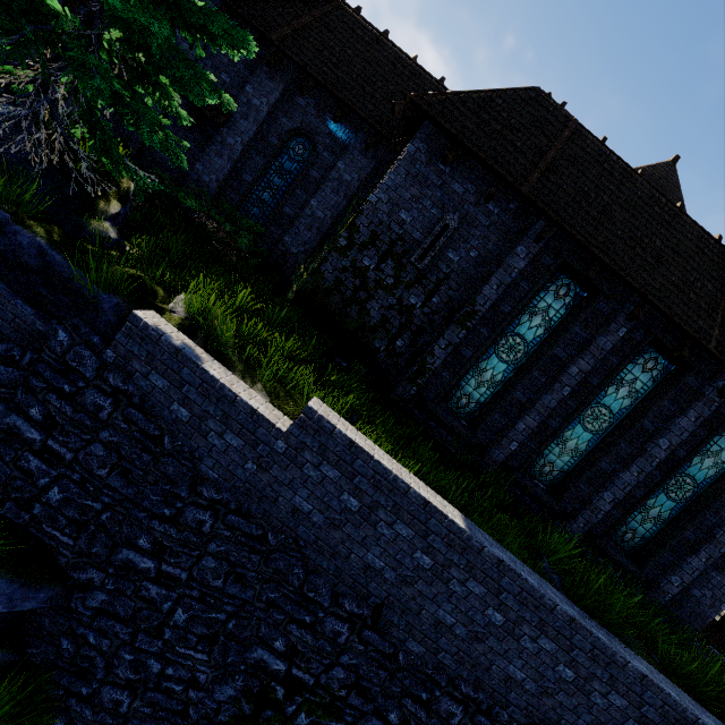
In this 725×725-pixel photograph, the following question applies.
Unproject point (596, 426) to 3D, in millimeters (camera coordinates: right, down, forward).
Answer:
(6352, 1738, 9844)

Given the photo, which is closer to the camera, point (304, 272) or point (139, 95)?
point (139, 95)

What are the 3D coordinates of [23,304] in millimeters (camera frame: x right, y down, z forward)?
(-5462, -939, 5836)

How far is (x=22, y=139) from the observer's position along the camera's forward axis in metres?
6.38

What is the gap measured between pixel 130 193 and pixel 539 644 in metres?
12.1

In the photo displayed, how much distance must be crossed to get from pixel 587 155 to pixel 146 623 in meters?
14.2

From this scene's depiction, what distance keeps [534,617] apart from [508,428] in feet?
15.5

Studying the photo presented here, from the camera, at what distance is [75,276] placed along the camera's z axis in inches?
227

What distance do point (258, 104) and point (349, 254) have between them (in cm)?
678

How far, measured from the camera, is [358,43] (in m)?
12.4

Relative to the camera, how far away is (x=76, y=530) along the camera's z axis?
581 cm

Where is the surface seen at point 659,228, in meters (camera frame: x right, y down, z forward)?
(7.97, -3.60, 9.71)

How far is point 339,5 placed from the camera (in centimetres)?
1270

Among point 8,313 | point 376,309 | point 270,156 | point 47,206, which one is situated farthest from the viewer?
point 270,156

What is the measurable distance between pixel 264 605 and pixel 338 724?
233cm

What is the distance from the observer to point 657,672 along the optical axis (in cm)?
625

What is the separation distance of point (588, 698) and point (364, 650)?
12.3 feet

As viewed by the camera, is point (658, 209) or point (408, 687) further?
point (658, 209)

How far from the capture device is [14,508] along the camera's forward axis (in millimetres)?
5684

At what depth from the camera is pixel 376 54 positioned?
41.0 ft

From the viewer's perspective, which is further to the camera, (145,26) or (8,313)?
(8,313)

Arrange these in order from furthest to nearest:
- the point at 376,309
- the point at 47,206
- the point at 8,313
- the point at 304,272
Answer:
1. the point at 304,272
2. the point at 376,309
3. the point at 47,206
4. the point at 8,313

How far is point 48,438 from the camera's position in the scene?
18.9ft
